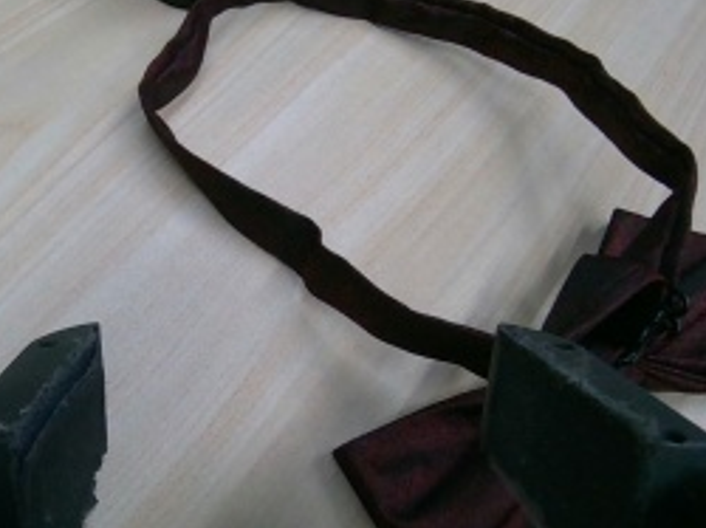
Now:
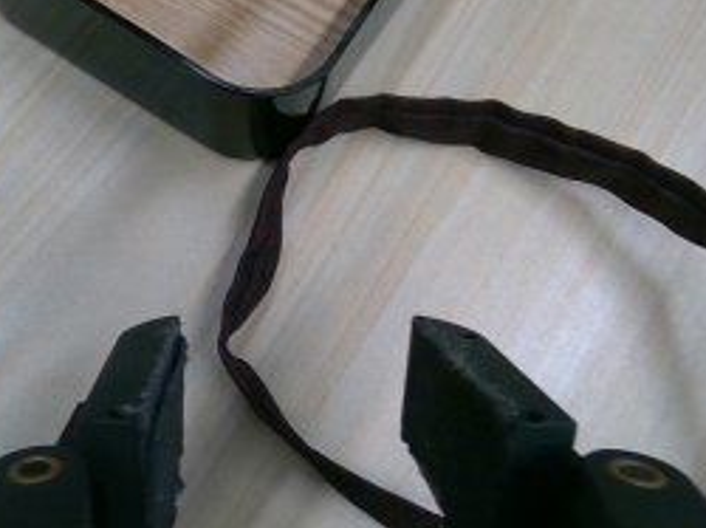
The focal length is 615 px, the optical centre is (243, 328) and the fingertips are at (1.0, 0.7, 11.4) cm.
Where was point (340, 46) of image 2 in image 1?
out of view
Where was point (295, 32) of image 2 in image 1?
out of view
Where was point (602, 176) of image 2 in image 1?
[460, 31]
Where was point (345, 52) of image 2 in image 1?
out of view
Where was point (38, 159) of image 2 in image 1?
out of view
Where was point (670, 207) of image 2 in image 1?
[510, 46]
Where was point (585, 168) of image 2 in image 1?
[448, 25]
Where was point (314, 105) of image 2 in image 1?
out of view
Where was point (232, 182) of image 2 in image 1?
[170, 24]
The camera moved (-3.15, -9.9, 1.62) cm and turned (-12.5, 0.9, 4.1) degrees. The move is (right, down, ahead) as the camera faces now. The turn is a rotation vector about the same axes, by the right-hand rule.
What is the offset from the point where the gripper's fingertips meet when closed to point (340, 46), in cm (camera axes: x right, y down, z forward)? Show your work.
Match in image 1: out of view, so can't triangulate
Depth ≈ 12.8 cm
Right of the camera = (x - centre x) × depth / focal length = (340 - 243) × 12.8 / 615 = 2.0 cm
Down from the camera = (y - centre y) × depth / focal length = (46 - 328) × 12.8 / 615 = -5.9 cm
Offset = (right, down, depth) - fingertips = (2.0, -5.9, 12.8) - (1.0, 0.7, 11.4) = (1.0, -6.6, 1.4) cm
Between the fingers? no
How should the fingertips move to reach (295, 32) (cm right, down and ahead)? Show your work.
Match in image 1: out of view, so can't triangulate
Depth ≈ 15.3 cm
Right of the camera = (x - centre x) × depth / focal length = (295 - 243) × 15.3 / 615 = 1.3 cm
Down from the camera = (y - centre y) × depth / focal length = (32 - 328) × 15.3 / 615 = -7.4 cm
Offset = (right, down, depth) - fingertips = (1.3, -7.4, 15.3) - (1.0, 0.7, 11.4) = (0.3, -8.1, 3.9) cm
Between the fingers? no
